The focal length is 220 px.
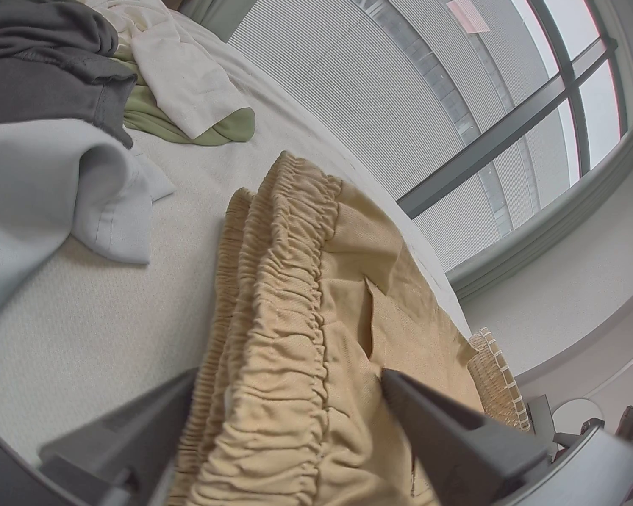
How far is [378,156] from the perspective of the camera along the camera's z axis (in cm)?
119.0

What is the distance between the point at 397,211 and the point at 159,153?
2.904ft

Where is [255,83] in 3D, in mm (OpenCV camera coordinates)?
(-121, -369, 393)

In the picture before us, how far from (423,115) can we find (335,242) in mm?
1344

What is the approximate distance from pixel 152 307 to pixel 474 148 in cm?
160.6

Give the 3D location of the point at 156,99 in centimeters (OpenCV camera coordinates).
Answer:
(-10.8, -11.1, 11.0)

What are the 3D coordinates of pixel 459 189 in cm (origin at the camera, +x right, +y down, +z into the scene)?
(88.7, -39.4, 122.4)

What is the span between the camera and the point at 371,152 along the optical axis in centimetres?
117.0

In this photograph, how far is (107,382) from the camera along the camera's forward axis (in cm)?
4.3

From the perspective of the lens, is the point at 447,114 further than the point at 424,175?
No

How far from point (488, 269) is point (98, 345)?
6.657 ft

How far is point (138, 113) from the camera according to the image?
0.340 ft

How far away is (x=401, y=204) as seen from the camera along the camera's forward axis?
4.508 feet

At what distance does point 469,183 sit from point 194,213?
1544mm

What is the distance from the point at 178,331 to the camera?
0.072 m

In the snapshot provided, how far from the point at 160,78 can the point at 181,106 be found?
2.9 centimetres

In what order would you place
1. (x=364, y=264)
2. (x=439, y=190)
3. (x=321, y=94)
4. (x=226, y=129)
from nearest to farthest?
1. (x=364, y=264)
2. (x=226, y=129)
3. (x=321, y=94)
4. (x=439, y=190)

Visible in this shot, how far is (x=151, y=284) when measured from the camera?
0.073m

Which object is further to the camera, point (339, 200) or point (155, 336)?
point (339, 200)

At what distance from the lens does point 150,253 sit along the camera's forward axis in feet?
0.257

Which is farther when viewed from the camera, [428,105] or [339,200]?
[428,105]

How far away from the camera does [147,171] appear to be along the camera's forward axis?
9.3 cm

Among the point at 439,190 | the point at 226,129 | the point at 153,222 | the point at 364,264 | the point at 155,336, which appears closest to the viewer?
the point at 155,336
